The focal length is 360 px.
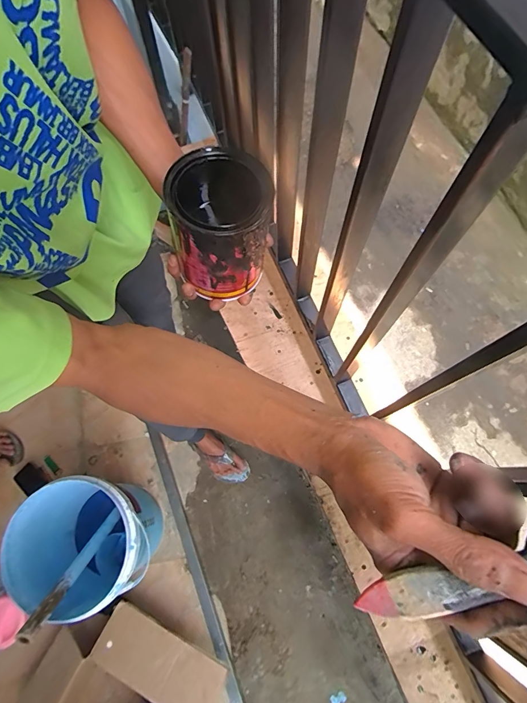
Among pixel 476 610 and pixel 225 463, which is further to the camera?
pixel 225 463

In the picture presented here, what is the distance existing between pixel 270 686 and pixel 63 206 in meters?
1.289

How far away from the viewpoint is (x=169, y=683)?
0.863 meters

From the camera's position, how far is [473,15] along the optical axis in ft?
0.643

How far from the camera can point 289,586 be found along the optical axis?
1080 mm

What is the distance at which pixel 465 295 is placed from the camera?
1543 millimetres

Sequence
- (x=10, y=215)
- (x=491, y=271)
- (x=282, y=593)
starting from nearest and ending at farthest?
(x=10, y=215) < (x=282, y=593) < (x=491, y=271)

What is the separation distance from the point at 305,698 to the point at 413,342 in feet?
4.028

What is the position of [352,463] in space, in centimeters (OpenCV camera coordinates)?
(5.2, 6.7, 21.4)

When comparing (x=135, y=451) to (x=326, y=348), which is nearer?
(x=326, y=348)

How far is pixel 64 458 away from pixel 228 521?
1.996 feet

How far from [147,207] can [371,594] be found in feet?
1.907

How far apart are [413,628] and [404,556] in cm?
62.5

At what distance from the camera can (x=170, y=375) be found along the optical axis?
32.0 cm

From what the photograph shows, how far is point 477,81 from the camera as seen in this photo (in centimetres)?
158.1

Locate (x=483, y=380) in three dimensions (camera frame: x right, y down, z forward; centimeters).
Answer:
(85.2, 12.0, 145.8)

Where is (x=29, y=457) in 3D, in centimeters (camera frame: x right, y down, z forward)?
(-83.1, 38.0, 122.2)

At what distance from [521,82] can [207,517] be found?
121.0cm

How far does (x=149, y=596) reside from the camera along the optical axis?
3.248ft

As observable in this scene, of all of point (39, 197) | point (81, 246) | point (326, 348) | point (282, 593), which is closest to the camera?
point (39, 197)

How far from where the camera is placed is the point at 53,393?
1.301 m

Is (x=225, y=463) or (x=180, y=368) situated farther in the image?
(x=225, y=463)

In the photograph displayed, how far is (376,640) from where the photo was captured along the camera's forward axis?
3.371ft
